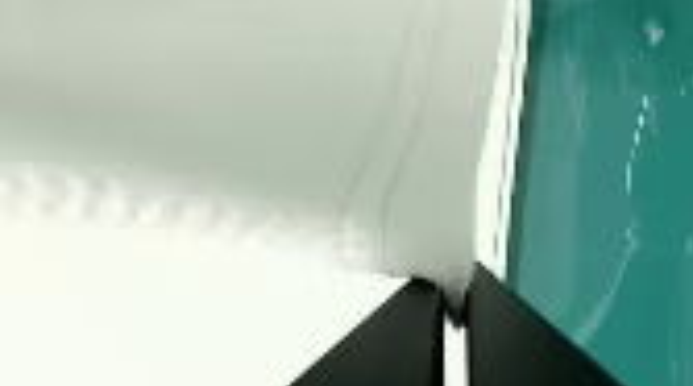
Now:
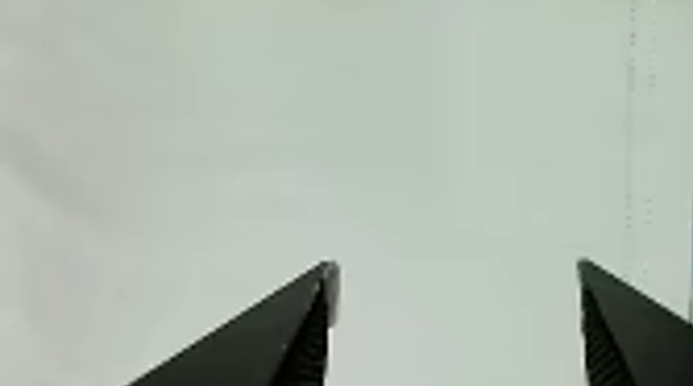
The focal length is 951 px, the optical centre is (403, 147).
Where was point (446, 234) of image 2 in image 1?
out of view
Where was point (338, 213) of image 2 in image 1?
out of view
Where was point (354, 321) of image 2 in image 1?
out of view
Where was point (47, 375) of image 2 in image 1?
out of view
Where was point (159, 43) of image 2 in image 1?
out of view
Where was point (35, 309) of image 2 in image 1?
out of view
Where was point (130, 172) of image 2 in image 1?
out of view
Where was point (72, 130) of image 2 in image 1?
out of view
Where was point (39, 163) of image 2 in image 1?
out of view
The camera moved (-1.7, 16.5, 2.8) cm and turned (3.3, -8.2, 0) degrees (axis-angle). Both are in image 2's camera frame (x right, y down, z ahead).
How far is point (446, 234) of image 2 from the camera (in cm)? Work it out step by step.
Match in image 1: out of view, so can't triangulate
Estimated depth ≈ 33.3 cm
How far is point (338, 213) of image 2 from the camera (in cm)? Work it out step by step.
Match in image 1: out of view, so can't triangulate
Estimated depth ≈ 34.7 cm
